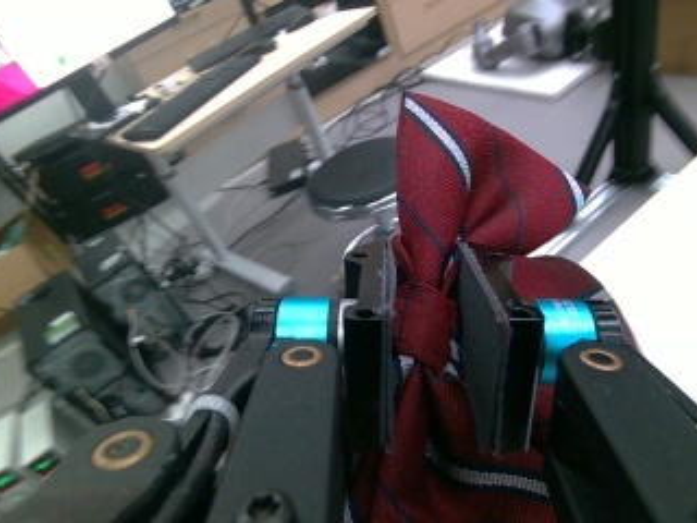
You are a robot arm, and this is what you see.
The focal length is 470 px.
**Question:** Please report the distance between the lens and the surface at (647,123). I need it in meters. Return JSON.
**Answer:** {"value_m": 1.217}

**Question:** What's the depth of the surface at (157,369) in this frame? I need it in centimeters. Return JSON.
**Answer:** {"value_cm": 148.2}

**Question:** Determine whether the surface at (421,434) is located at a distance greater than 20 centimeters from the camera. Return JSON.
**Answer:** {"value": false}

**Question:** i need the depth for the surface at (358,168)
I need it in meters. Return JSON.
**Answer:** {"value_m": 1.147}

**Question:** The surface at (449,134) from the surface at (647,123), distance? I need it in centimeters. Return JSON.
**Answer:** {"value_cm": 138.9}

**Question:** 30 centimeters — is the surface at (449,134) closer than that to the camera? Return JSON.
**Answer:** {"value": true}

